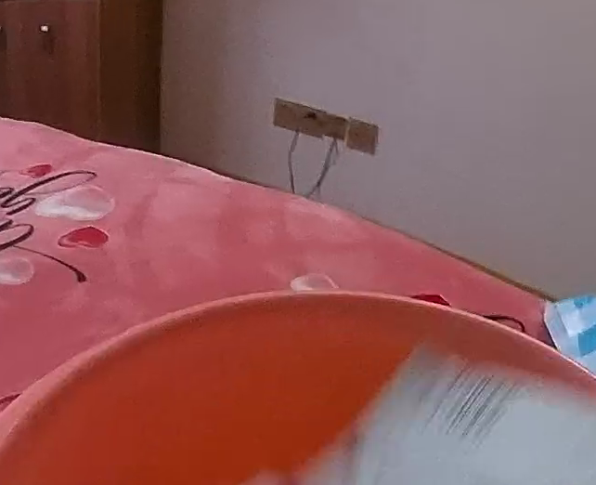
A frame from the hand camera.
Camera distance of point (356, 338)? Approximately 0.21 m
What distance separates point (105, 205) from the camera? Approximately 0.73 m
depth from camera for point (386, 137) Approximately 1.65 m
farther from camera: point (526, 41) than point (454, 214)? No
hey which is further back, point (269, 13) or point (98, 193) Point (269, 13)
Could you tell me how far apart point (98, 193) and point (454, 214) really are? Approximately 1.12 m
